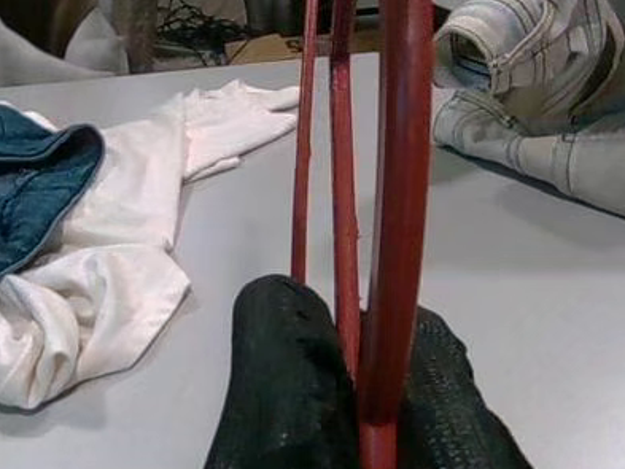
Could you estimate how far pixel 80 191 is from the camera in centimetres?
42.2

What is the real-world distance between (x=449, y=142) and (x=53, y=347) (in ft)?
1.18

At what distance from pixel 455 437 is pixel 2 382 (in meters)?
0.25

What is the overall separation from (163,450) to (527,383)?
0.16m

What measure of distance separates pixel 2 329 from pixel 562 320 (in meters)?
0.27

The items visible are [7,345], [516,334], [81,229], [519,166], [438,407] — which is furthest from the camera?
[519,166]

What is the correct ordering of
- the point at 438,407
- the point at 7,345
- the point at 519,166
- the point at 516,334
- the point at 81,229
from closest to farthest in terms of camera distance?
1. the point at 438,407
2. the point at 7,345
3. the point at 516,334
4. the point at 81,229
5. the point at 519,166

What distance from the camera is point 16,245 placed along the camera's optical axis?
12.77 inches

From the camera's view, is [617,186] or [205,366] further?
[617,186]

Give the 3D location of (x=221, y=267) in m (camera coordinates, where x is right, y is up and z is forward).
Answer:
(-0.055, -0.020, 0.382)

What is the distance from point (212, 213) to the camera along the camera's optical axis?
447 mm

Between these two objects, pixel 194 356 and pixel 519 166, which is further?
pixel 519 166

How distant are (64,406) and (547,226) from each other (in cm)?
30.3

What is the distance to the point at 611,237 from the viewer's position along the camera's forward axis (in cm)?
39.6

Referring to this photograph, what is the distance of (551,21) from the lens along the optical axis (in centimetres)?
38.3

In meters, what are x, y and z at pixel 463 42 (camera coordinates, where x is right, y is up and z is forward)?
(0.097, 0.125, 0.425)

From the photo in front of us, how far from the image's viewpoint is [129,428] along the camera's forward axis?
26.6 centimetres

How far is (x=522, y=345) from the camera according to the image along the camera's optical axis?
1.022ft

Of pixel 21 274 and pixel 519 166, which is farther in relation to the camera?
pixel 519 166

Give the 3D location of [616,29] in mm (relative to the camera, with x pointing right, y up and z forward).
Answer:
(194, 131, 421)

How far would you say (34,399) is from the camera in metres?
0.27

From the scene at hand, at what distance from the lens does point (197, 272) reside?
377mm

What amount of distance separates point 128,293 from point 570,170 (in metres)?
0.30
